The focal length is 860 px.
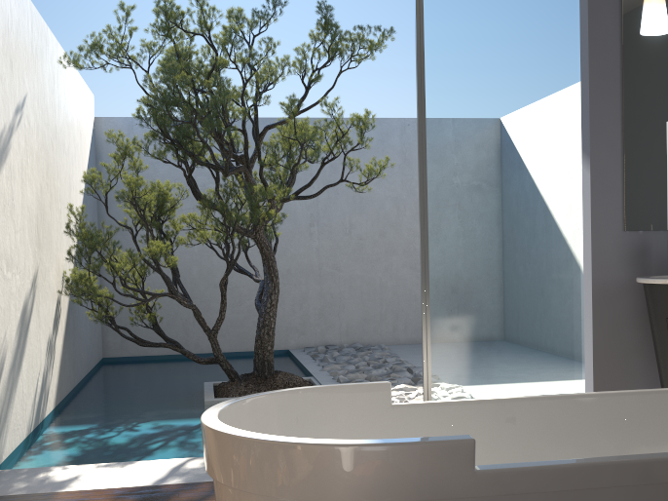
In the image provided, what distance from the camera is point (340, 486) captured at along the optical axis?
1.89 m

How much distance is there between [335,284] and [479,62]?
601 cm

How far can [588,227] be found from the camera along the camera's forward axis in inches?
179

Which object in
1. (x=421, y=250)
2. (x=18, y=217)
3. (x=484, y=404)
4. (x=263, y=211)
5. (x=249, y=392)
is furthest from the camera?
(x=249, y=392)

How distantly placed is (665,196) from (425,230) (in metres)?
1.31

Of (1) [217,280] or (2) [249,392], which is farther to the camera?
(1) [217,280]

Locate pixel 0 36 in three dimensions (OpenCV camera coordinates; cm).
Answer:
(-200, -128, 527)

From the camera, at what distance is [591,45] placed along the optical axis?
453cm

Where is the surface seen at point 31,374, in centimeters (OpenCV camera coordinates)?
(-203, 84, 581)

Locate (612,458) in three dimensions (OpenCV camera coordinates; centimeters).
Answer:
(65, 48, 197)

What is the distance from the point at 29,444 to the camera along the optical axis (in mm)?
5552

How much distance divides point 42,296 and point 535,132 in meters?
3.75

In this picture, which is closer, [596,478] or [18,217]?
[596,478]

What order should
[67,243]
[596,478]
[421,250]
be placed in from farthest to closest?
[67,243] → [421,250] → [596,478]

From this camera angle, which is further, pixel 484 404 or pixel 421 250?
pixel 421 250

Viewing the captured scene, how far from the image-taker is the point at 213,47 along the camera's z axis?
256 inches

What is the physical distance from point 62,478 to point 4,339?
1019 mm

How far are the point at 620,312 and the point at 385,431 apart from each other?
7.46 ft

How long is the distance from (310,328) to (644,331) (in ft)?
20.0

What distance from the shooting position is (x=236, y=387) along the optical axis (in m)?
7.17

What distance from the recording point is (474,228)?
4.54 m

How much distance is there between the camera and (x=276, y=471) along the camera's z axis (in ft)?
6.38

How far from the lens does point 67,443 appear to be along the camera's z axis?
5.55m
